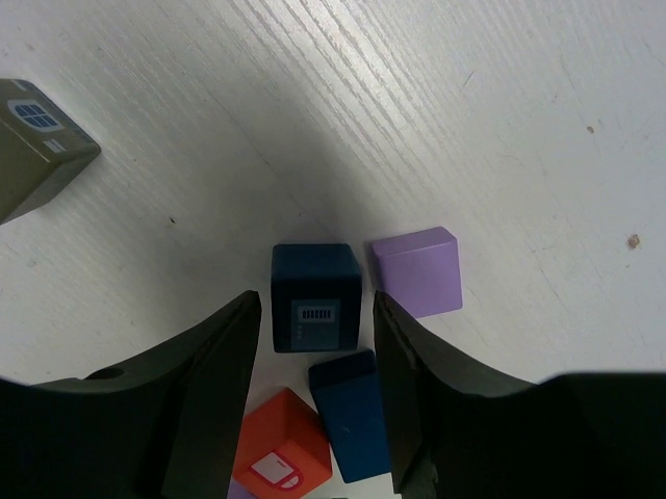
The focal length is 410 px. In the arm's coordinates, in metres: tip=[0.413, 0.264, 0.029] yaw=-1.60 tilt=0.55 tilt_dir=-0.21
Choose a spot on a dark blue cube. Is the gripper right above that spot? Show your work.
Dark blue cube: at (315, 296)
Where the gripper would land: (316, 300)
Offset right in the picture ≈ -0.001 m
Offset up in the picture ≈ 0.009 m
Picture right, in the arm's axes = (cos(yaw), sin(yaw)) = (cos(-1.60), sin(-1.60)) = (-0.029, -1.000)
Picture up, in the arm's axes = (-sin(yaw), cos(yaw)) = (1.000, -0.029)
Move = offset right × picture right + offset up × picture up = -0.001 × (-0.029, -1.000) + 0.009 × (1.000, -0.029) = (0.009, 0.001) m
New position = tip + move = (0.413, 0.264) + (0.009, 0.001) = (0.422, 0.265) m
Length of the move = √(0.009² + 0.001²) = 0.009 m
Lined up (within 0.02 m)? 0.009 < 0.02, so yes
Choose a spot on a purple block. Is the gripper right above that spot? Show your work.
Purple block: at (418, 272)
Where the gripper would land: (316, 300)
Offset right in the picture ≈ 0.038 m
Offset up in the picture ≈ 0.010 m
Picture right, in the arm's axes = (cos(yaw), sin(yaw)) = (cos(-1.60), sin(-1.60)) = (-0.029, -1.000)
Picture up, in the arm's axes = (-sin(yaw), cos(yaw)) = (1.000, -0.029)
Move = offset right × picture right + offset up × picture up = 0.038 × (-0.029, -1.000) + 0.010 × (1.000, -0.029) = (0.009, -0.038) m
New position = tip + move = (0.413, 0.264) + (0.009, -0.038) = (0.422, 0.226) m
Length of the move = √(0.009² + (-0.038)²) = 0.039 m
Lined up (within 0.02 m)? 0.039 ≥ 0.02, so no
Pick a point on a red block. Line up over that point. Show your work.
Red block: at (276, 452)
Where the gripper would land: (316, 300)
Offset right in the picture ≈ -0.017 m
Offset up in the picture ≈ -0.058 m
Picture right, in the arm's axes = (cos(yaw), sin(yaw)) = (cos(-1.60), sin(-1.60)) = (-0.029, -1.000)
Picture up, in the arm's axes = (-sin(yaw), cos(yaw)) = (1.000, -0.029)
Move = offset right × picture right + offset up × picture up = -0.017 × (-0.029, -1.000) + (-0.058) × (1.000, -0.029) = (-0.058, 0.019) m
New position = tip + move = (0.413, 0.264) + (-0.058, 0.019) = (0.355, 0.283) m
Length of the move = √((-0.058)² + 0.019²) = 0.061 m
Lined up before the move (within 0.02 m)? 0.061 ≥ 0.02, so no
